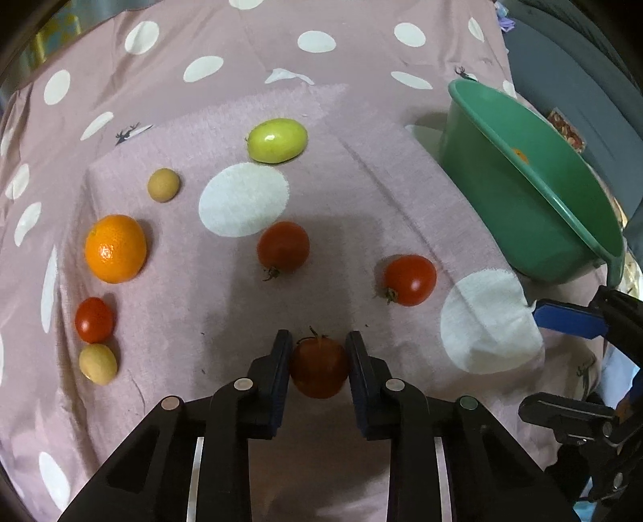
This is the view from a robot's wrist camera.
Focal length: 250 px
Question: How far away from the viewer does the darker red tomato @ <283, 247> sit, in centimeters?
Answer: 12.6

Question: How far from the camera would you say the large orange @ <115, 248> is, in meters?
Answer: 0.110

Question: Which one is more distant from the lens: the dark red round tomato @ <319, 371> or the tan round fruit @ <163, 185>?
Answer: tan round fruit

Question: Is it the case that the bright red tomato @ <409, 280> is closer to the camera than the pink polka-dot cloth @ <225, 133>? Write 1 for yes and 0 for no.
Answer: 1

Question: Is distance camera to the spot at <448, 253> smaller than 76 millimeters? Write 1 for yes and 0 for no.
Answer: 0

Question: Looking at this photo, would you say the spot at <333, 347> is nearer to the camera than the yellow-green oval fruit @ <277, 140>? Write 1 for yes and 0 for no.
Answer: 1

